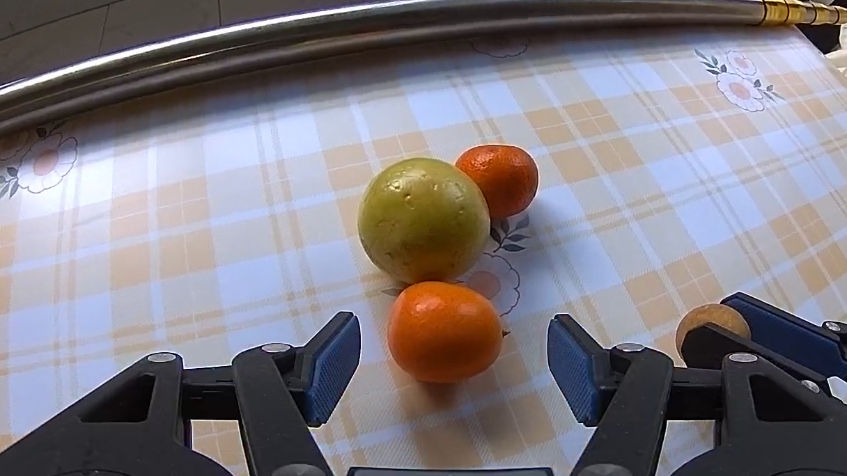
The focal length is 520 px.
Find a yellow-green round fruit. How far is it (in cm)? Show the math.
Pixel: (424, 216)
Edges: (358, 224), (488, 214)
Span in pixels = √((488 - 358)² + (224 - 214)²) = 130 px
Physical span ≈ 4.6 cm
Depth = focal length · physical span / span in pixels = 520 · 4.6 / 130 = 18.4 cm
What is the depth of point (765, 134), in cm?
29.2
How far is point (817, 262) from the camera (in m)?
0.237
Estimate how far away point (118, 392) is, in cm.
7.5
